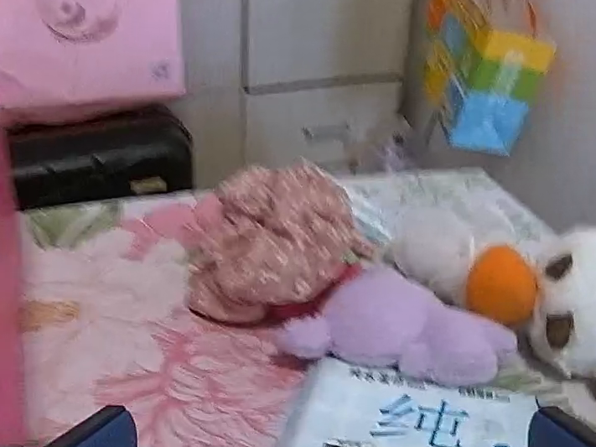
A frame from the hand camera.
- In this wrist-camera shot, is the lilac plush toy to the right or the left of the black case at (x=141, y=151)?
- right
- Which way along the image's horizontal axis does the pink bag at (x=75, y=26) need to go to meet the lilac plush toy? Reply with left or right.
- right
- Against the lilac plush toy, is the pink bag at (x=75, y=26) nearer to or farther from the camera? Reply closer or farther.
- farther
- Using the black case at (x=141, y=151) as the anchor, which vertical direction in the image is the pink bag at (x=75, y=26)? Answer up or down.
- up
